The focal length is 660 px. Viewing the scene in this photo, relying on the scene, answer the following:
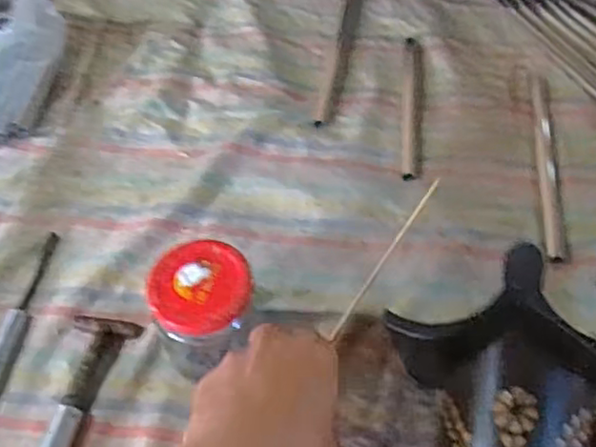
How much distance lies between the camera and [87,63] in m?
0.658

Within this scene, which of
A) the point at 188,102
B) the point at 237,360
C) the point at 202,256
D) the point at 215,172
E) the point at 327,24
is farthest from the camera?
the point at 327,24

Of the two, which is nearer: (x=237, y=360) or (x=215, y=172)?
(x=237, y=360)

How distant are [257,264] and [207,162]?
0.110 m

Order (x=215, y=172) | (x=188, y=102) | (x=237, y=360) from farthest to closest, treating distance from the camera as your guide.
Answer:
(x=188, y=102) → (x=215, y=172) → (x=237, y=360)

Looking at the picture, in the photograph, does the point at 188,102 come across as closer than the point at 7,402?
No

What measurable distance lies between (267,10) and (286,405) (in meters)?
0.488

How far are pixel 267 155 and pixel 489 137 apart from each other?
199 millimetres

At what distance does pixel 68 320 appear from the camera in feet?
1.603

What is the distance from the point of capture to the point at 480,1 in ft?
2.260

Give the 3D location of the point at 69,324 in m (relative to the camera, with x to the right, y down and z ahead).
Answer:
(-0.168, 0.074, 0.488)

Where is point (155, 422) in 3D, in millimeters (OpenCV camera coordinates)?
(-95, 133, 444)

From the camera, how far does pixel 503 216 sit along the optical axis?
0.523 meters

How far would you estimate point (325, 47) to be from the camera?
66.4cm

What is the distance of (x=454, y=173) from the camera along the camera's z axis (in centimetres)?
55.4

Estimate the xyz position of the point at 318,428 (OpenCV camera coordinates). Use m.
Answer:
(0.011, 0.103, 0.332)

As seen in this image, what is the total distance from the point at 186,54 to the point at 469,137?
29.0 cm

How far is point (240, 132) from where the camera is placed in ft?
1.917

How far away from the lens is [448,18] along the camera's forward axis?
67.6 cm

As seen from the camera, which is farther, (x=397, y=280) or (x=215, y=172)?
(x=215, y=172)

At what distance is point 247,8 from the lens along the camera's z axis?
70.2cm

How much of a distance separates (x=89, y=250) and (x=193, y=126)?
0.490 feet

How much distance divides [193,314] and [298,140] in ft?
0.783
